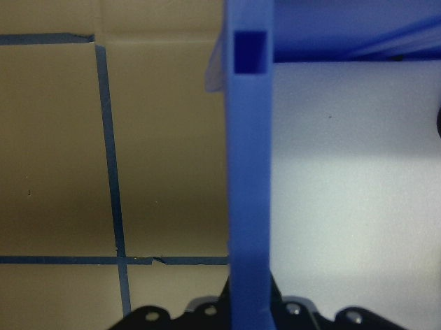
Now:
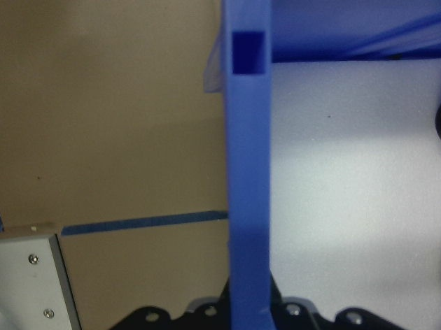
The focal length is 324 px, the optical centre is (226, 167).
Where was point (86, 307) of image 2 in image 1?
out of view
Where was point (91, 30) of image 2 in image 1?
out of view
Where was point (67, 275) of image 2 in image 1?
out of view
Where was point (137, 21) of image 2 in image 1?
out of view
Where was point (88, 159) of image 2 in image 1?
out of view
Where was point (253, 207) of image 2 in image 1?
moved
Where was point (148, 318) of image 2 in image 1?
on the gripper
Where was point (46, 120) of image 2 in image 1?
out of view
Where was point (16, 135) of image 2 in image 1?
out of view
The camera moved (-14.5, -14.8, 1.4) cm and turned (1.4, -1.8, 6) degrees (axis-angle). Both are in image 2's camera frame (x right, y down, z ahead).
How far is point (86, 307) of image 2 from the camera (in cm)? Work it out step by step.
Match in image 1: out of view, so can't triangulate
Depth: about 33.8 cm
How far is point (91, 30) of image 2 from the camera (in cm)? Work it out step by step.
Match in image 1: out of view, so can't triangulate
Depth: about 28.3 cm
